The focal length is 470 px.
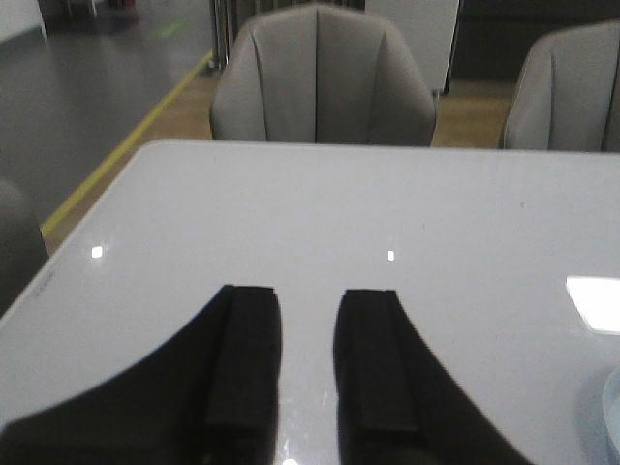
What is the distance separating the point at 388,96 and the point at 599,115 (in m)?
0.429

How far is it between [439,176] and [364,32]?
1.456 feet

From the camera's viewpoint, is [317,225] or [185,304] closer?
[185,304]

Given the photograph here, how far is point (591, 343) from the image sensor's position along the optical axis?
47.2 cm

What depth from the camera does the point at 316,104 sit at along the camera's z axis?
110.3cm

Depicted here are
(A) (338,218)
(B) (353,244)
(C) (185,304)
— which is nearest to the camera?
(C) (185,304)

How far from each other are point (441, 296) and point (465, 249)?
0.102 meters

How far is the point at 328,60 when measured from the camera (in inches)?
42.06

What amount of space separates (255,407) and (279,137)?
1031 millimetres

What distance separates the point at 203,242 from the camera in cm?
61.7

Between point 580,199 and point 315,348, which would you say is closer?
point 315,348

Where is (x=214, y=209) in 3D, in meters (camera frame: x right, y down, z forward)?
(-0.139, -0.002, 0.685)

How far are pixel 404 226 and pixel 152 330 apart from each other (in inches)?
13.67

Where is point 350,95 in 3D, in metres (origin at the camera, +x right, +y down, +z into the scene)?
(0.089, -0.261, 1.073)

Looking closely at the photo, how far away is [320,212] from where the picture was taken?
0.678 m

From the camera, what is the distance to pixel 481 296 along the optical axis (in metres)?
0.530

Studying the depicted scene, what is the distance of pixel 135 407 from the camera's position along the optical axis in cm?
6.9

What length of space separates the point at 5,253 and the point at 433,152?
69.2 cm

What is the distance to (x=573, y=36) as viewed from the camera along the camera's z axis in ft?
3.146

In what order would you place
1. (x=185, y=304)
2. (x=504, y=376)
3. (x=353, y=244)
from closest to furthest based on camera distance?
(x=504, y=376) → (x=185, y=304) → (x=353, y=244)

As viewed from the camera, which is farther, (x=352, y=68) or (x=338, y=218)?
(x=352, y=68)

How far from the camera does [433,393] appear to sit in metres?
0.079

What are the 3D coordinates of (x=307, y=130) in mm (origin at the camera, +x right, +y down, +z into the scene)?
(-8, -189, 1110)
